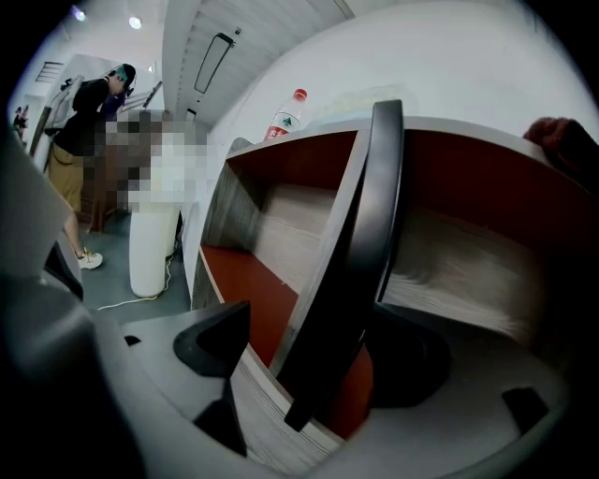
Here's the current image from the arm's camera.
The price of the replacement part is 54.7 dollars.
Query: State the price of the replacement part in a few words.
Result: 54.7 dollars
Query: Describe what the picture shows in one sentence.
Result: A fisheye view past black gripper jaws shows an open shelving unit with reddish and wood-grain surfaces, a bottle on top of it, and a person in a dark top standing in the room on the left.
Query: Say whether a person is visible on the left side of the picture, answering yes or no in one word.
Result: Yes
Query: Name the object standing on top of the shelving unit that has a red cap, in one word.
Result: Bottle
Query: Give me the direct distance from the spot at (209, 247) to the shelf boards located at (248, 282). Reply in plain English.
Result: Somewhere around 151 mm.
